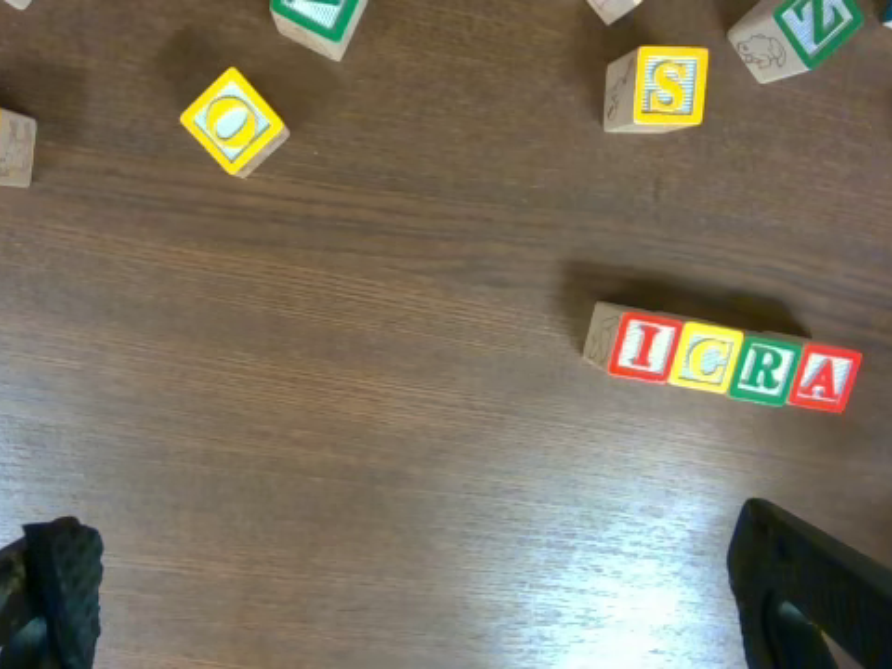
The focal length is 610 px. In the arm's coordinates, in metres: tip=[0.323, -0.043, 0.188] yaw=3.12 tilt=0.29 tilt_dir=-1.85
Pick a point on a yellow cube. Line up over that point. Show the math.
Yellow cube: at (712, 344)
Spot straight below the gripper: (362, 334)
Error right in the picture ≈ 0.159 m
Error up in the picture ≈ 0.000 m
Picture right, in the arm's axes = (cos(yaw), sin(yaw)) = (cos(3.12), sin(3.12)) = (-1.000, 0.022)
Picture up, in the arm's axes = (-sin(yaw), cos(yaw)) = (-0.022, -1.000)
Move = error right × picture right + error up × picture up = 0.159 × (-1.000, 0.022) + 0.000 × (-0.022, -1.000) = (-0.159, 0.003) m
New position = tip + move = (0.323, -0.043) + (-0.159, 0.003) = (0.164, -0.040) m
Distance to move = √((-0.159)² + 0.003²) = 0.159 m
Lined up before the move (within 0.02 m)? 0.159 ≥ 0.02, so no
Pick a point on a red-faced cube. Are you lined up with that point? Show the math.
Red-faced cube: at (824, 383)
Spot straight below the gripper: (362, 334)
Error right in the picture ≈ 0.217 m
Error up in the picture ≈ -0.019 m
Picture right, in the arm's axes = (cos(yaw), sin(yaw)) = (cos(3.12), sin(3.12)) = (-1.000, 0.022)
Picture up, in the arm's axes = (-sin(yaw), cos(yaw)) = (-0.022, -1.000)
Move = error right × picture right + error up × picture up = 0.217 × (-1.000, 0.022) + (-0.019) × (-0.022, -1.000) = (-0.217, 0.024) m
New position = tip + move = (0.323, -0.043) + (-0.217, 0.024) = (0.106, -0.019) m
Distance to move = √((-0.217)² + 0.024²) = 0.218 m
Lined up (within 0.02 m)? 0.218 ≥ 0.02, so no
